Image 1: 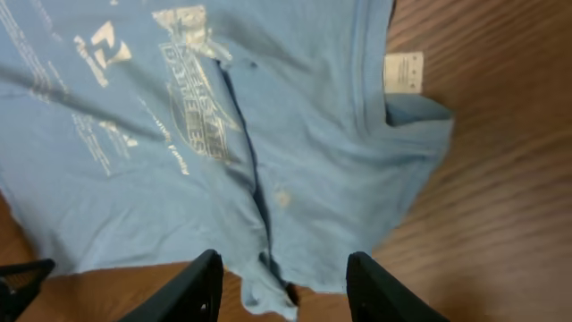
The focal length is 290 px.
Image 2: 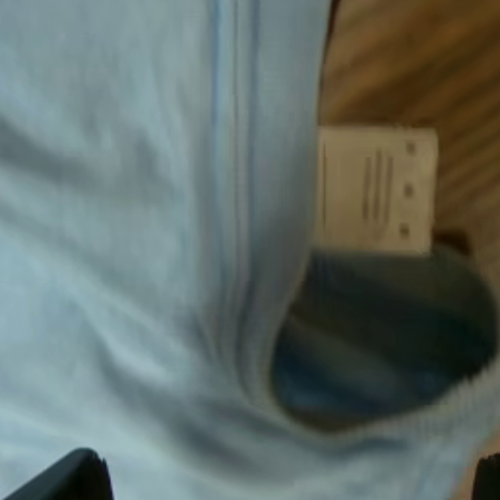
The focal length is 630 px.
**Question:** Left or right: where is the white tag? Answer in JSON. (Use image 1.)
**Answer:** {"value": "right"}

